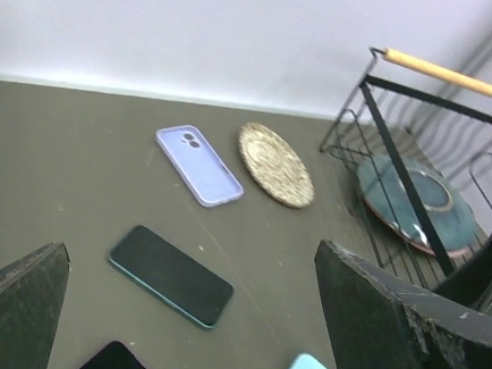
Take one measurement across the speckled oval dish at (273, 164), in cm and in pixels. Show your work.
Physical span: about 16.4 cm
Edge pixels: (241, 131), (311, 202)
Apparent span = sqrt((311 - 241)^2 + (202 - 131)^2) = 100 px
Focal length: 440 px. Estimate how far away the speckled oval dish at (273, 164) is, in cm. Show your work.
Distance = focal length * physical span / apparent span = 440 * 16.4 / 100 = 72.2 cm
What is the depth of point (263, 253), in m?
0.600
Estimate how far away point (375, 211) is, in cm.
68.7
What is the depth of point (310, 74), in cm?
84.4
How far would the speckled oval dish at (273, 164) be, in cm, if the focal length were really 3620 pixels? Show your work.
Distance = focal length * physical span / apparent span = 3620 * 16.4 / 100 = 593.7 cm
